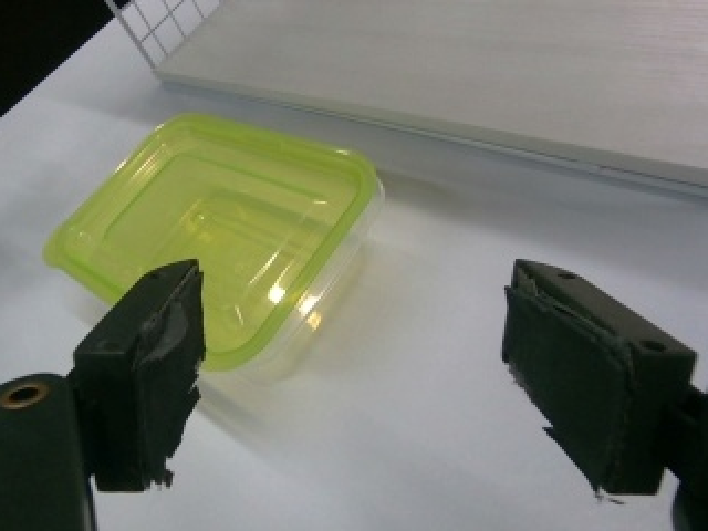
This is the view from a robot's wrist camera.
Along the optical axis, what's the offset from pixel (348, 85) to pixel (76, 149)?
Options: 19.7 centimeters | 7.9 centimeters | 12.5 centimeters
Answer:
7.9 centimeters
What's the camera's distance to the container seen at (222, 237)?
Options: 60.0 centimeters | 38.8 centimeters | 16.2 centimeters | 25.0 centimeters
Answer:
25.0 centimeters
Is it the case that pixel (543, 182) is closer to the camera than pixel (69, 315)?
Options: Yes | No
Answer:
Yes
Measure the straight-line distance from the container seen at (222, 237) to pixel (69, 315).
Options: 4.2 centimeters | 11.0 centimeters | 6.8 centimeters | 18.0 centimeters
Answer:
11.0 centimeters
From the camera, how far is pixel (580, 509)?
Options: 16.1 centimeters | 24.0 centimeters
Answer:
16.1 centimeters
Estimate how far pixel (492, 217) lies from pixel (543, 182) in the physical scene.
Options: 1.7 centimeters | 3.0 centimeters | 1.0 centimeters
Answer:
3.0 centimeters
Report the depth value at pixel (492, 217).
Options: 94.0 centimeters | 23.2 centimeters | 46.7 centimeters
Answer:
23.2 centimeters
